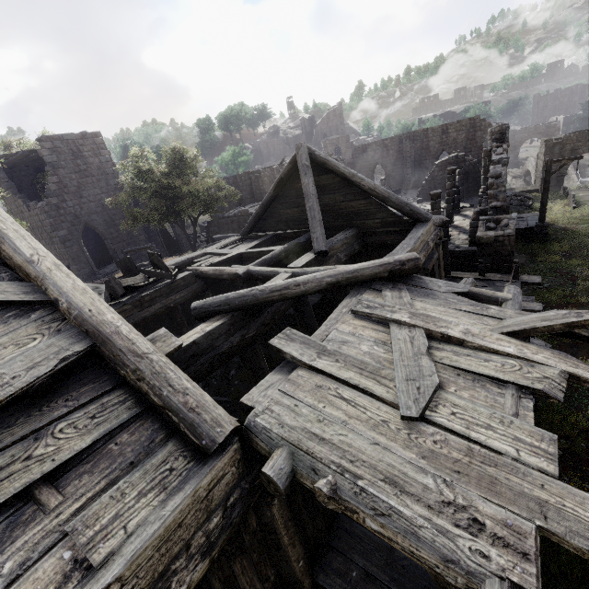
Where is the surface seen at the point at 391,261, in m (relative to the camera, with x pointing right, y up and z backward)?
(1.95, 0.66, -5.92)

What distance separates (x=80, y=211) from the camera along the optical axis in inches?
835

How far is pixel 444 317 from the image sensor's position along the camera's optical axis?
4832 millimetres

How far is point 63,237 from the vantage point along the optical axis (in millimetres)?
20422

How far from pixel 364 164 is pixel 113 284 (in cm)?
4115

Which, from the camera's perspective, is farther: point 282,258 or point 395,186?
point 395,186

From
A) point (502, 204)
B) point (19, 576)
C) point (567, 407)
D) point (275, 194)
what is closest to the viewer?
point (19, 576)

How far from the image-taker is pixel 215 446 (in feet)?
9.66

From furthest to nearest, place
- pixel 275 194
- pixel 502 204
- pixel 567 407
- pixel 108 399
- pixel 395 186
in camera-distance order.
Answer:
pixel 395 186, pixel 502 204, pixel 275 194, pixel 567 407, pixel 108 399

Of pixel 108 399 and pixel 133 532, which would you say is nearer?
pixel 133 532

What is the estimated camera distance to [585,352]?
9.86m

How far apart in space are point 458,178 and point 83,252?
31459 mm

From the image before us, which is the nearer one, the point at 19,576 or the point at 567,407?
the point at 19,576

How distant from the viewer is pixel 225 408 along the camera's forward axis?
32.1 ft

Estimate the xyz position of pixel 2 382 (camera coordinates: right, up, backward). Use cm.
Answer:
(-279, -84, -282)

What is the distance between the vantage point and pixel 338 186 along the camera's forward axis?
10836 millimetres

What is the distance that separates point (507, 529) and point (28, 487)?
13.1 ft

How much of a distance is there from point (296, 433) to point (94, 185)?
25768mm

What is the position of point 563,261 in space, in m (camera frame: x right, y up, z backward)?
(13.94, 1.69, -15.25)

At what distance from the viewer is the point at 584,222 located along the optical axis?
63.5ft

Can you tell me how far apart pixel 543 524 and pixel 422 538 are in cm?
97

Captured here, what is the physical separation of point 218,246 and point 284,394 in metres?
10.9

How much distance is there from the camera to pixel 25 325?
11.1 ft
